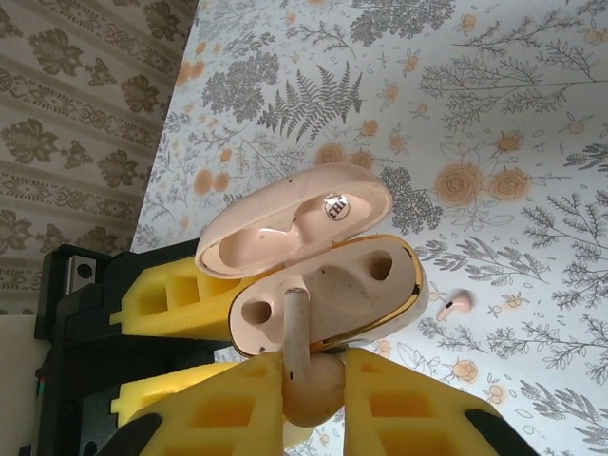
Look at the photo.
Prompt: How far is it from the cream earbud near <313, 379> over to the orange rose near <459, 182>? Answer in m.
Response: 0.300

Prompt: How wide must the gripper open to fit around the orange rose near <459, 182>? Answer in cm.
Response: 3.9

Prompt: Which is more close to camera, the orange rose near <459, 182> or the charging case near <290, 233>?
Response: charging case

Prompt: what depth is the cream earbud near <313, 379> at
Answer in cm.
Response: 8.4

